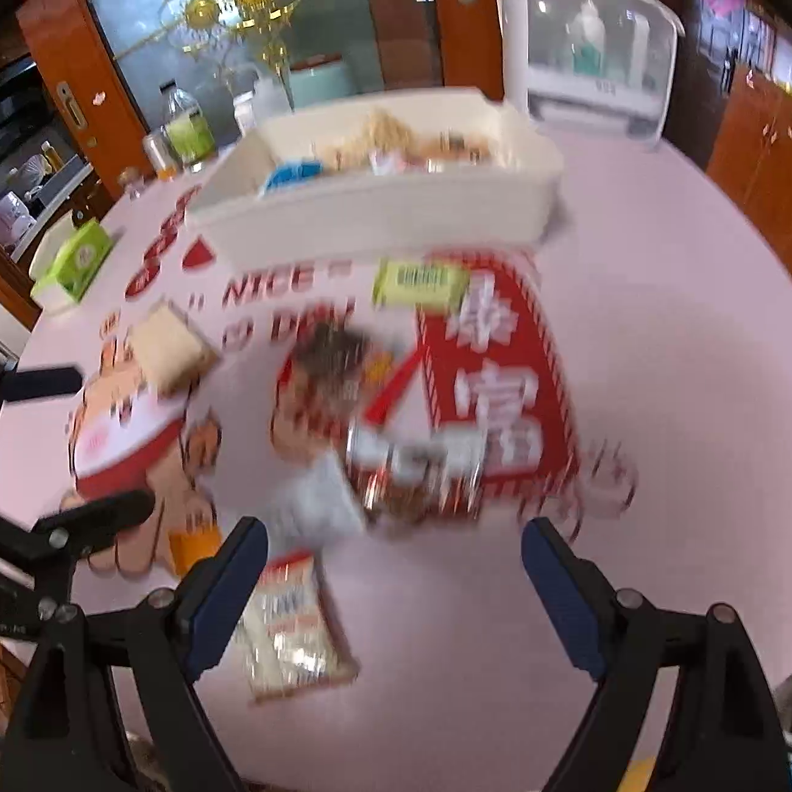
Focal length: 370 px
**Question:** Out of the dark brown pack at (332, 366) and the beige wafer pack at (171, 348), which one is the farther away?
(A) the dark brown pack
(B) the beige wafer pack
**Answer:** B

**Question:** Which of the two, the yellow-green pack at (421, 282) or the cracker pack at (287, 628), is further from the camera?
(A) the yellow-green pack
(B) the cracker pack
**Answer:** A

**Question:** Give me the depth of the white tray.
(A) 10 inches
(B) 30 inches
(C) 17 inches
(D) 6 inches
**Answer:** A

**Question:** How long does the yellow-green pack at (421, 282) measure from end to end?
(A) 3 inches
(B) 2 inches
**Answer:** A

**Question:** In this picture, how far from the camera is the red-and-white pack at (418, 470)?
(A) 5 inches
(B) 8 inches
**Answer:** B

